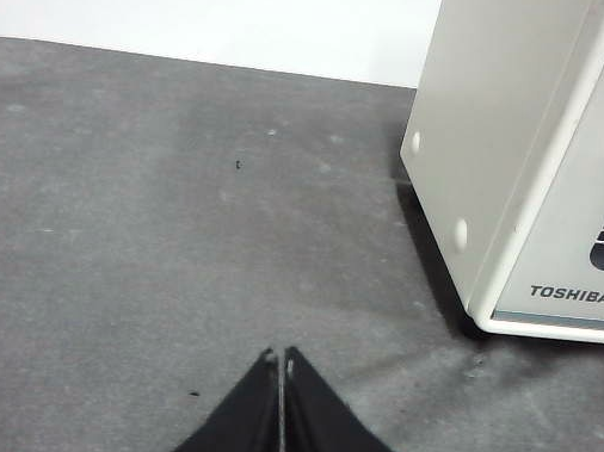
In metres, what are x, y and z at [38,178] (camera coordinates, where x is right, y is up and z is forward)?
(-0.198, 0.036, 0.404)

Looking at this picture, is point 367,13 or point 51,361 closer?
point 51,361

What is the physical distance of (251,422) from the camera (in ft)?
0.281

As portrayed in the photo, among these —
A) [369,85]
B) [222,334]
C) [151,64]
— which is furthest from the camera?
[369,85]

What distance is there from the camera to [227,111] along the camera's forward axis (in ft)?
1.866

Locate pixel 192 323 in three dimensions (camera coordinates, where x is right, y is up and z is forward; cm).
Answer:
(-6.0, -5.4, 29.7)

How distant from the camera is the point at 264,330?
300 mm

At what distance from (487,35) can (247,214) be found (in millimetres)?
197

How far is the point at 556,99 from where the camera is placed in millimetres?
227

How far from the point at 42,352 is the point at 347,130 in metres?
0.386

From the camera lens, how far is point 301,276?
346 millimetres

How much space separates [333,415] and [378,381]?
20.2 centimetres

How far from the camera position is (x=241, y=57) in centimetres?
69.6

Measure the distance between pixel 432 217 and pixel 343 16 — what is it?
400mm

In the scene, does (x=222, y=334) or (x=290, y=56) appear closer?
(x=222, y=334)

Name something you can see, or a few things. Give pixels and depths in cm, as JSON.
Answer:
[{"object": "grey table", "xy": [106, 221], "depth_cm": 36.8}]

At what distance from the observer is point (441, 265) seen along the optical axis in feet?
1.242

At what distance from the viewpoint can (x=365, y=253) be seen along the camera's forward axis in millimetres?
379
